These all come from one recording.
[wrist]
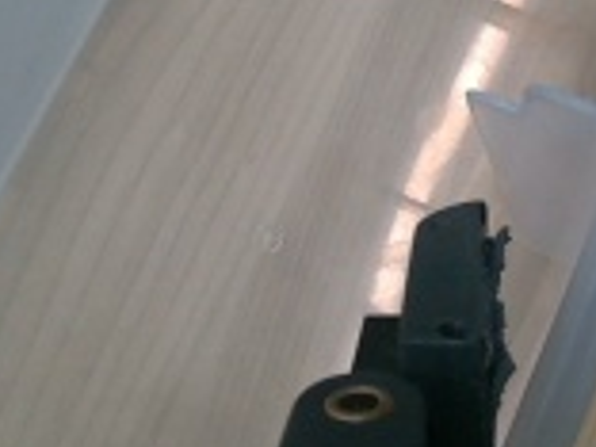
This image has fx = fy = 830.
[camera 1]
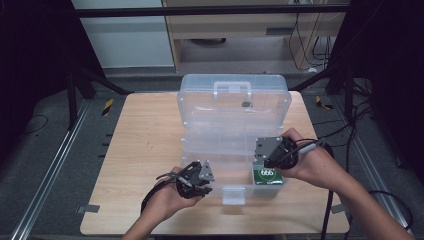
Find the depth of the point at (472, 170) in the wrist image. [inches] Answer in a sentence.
The camera is separated from the point at (472, 170) in the wrist image by 7.1 inches.
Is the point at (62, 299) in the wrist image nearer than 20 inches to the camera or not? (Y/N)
Y
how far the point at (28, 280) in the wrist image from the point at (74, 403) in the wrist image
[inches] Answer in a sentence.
From the point at (28, 280) in the wrist image to the point at (74, 403) in the wrist image it is 1.2 inches.
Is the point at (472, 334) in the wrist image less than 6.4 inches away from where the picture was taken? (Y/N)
Y
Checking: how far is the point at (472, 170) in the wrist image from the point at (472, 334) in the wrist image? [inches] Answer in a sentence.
The distance from the point at (472, 170) in the wrist image to the point at (472, 334) in the wrist image is 4.2 inches.
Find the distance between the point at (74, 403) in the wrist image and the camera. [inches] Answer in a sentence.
The image puts the point at (74, 403) in the wrist image at a depth of 7.7 inches.
